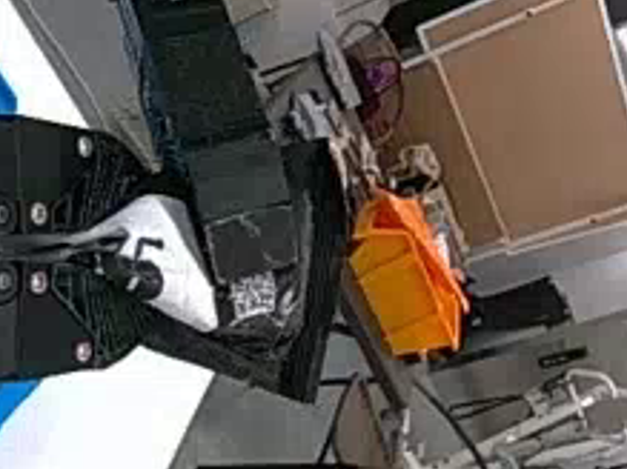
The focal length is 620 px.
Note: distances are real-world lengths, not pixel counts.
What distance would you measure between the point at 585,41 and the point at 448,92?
0.73m

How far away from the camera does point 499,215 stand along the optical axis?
350.9cm

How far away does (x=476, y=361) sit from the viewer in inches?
193.87

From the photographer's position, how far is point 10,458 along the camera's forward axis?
1.521 feet

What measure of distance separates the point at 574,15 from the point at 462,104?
0.70m

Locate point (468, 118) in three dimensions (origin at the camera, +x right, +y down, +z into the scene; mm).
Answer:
(835, -625, 3308)

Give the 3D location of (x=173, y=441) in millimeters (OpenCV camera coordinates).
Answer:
(-140, 209, 630)

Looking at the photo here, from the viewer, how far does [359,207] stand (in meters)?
1.46

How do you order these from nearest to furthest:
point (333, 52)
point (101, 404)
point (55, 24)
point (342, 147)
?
point (101, 404), point (342, 147), point (333, 52), point (55, 24)

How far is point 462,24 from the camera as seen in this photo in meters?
3.13

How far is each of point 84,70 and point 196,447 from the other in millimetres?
1217

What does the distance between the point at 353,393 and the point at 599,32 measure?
2302 mm

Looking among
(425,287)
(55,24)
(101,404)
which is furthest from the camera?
(55,24)

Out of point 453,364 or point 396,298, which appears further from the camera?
point 453,364

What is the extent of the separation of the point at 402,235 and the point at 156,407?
0.78m

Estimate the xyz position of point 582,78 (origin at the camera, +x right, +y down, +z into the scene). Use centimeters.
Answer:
(140.2, -81.4, 315.1)

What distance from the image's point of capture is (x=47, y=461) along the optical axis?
49.1 centimetres

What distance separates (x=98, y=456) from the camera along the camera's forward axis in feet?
1.77

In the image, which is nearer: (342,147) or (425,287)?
(425,287)

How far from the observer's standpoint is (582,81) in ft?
10.37

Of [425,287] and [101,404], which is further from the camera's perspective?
[425,287]

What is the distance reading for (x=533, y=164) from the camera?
3366 mm

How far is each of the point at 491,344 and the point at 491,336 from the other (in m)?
0.07
